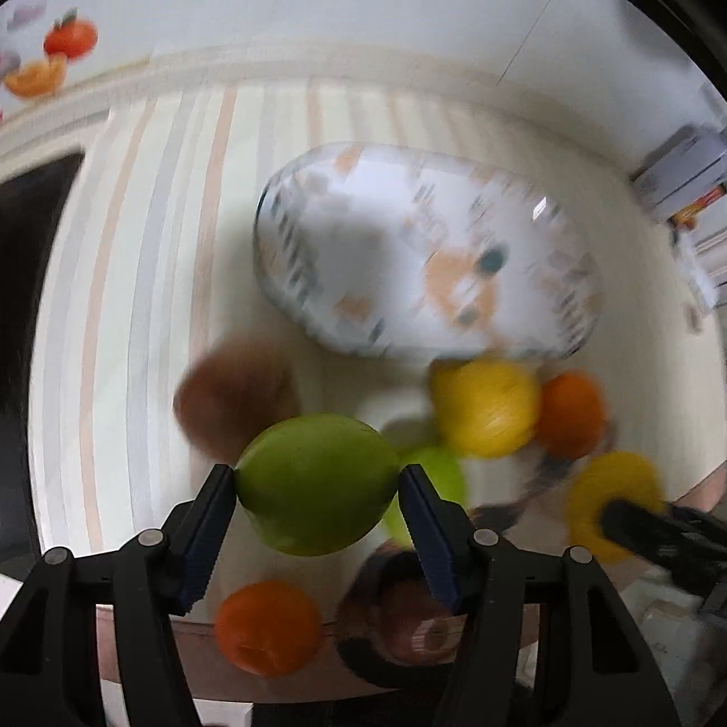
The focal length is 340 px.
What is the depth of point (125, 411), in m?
0.202
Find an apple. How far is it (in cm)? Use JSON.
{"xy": [317, 480], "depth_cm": 10.0}
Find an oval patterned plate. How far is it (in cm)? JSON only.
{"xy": [392, 251], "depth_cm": 22.5}
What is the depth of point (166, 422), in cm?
20.4
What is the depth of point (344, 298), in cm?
21.5
